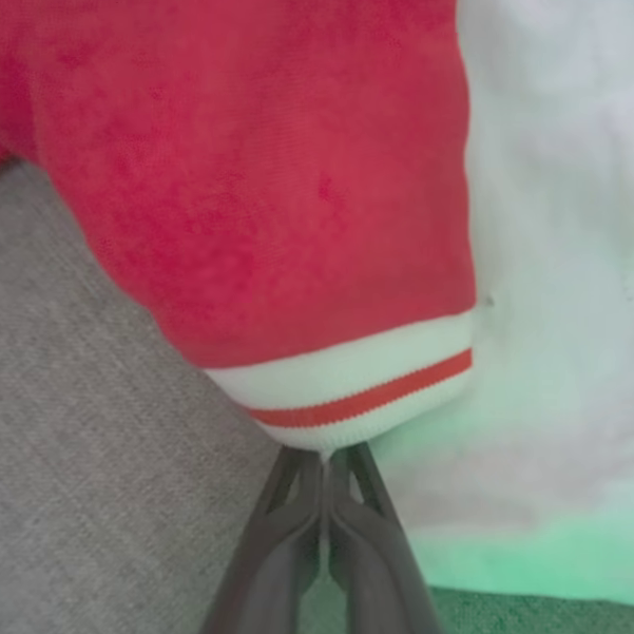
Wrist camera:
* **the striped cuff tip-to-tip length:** 1.6 in
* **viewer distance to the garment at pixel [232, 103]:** 3.0 in
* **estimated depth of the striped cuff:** 3.3 in
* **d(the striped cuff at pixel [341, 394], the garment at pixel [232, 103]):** 1.8 in
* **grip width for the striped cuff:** 0.7 in
